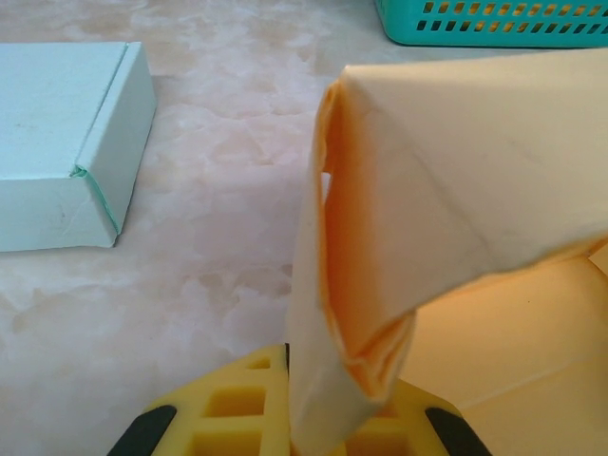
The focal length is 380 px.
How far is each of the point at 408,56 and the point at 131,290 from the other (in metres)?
0.246

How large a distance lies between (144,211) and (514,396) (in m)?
0.177

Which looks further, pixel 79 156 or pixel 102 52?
pixel 102 52

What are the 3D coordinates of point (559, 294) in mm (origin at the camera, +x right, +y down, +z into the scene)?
(113, 27, 160)

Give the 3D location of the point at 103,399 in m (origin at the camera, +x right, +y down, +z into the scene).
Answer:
(-0.070, 0.061, 0.134)

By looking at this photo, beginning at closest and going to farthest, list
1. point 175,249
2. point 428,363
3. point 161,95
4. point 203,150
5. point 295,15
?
point 428,363 → point 175,249 → point 203,150 → point 161,95 → point 295,15

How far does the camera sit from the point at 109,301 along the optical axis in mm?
156

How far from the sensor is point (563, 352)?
0.144 meters

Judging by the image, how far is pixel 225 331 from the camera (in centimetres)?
15.0

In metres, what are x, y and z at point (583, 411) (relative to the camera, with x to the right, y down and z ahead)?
(0.102, 0.065, 0.132)

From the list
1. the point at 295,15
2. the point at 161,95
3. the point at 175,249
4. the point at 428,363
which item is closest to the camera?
the point at 428,363

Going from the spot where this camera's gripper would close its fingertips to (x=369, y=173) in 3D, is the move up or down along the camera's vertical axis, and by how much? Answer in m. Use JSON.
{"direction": "up", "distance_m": 0.044}

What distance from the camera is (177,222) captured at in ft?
0.594

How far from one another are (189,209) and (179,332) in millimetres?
63

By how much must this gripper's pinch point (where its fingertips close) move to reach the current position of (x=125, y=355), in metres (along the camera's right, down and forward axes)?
(-0.067, 0.014, 0.049)

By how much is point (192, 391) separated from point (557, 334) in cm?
14.8

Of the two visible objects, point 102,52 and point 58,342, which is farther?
point 102,52

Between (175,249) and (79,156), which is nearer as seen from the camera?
(79,156)

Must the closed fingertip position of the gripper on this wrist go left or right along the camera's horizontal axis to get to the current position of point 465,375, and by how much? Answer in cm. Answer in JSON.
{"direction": "right", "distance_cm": 6.1}

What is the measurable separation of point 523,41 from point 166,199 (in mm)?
282

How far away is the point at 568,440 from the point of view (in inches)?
5.00

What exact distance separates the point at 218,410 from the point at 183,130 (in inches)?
7.32

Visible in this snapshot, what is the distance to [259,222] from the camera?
0.183m

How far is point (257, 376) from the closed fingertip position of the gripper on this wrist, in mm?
23

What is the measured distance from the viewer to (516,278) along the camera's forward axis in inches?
6.39

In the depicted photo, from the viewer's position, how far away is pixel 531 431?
12.8cm

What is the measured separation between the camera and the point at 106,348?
145 millimetres
